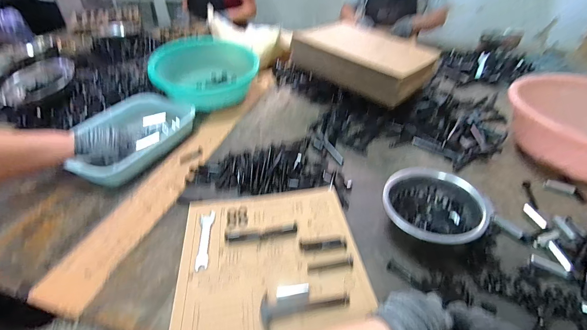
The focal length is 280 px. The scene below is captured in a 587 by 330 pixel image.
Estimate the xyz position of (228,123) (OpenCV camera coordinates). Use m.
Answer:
(-0.198, -0.128, 0.845)

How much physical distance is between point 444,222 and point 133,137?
0.817 meters

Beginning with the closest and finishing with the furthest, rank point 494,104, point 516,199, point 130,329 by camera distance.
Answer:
point 130,329 < point 516,199 < point 494,104

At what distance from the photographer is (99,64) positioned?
49.92 inches

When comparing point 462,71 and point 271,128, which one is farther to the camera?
point 462,71

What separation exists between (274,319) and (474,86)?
106.5 centimetres

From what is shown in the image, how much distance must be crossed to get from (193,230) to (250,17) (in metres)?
1.888

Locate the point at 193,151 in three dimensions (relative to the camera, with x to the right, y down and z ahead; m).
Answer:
(-0.268, -0.036, 0.740)

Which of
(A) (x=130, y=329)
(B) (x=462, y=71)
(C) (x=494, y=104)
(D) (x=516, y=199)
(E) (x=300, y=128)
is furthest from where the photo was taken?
(B) (x=462, y=71)

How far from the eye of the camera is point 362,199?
0.611 metres

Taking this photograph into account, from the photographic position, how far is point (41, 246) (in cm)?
52.7

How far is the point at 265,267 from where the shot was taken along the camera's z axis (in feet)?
1.519

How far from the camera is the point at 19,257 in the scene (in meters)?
0.514

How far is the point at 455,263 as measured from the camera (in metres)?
0.483

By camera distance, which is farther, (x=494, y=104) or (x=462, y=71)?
(x=462, y=71)

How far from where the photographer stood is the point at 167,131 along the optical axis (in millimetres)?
828

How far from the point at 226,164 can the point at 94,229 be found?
0.980ft

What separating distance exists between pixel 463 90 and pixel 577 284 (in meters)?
0.768

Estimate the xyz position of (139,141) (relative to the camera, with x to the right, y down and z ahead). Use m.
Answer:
(-0.421, -0.064, 0.752)

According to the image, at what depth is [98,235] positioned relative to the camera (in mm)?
547

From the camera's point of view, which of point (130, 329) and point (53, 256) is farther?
point (53, 256)

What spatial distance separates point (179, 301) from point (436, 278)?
417 millimetres

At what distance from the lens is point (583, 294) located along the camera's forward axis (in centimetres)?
44.3
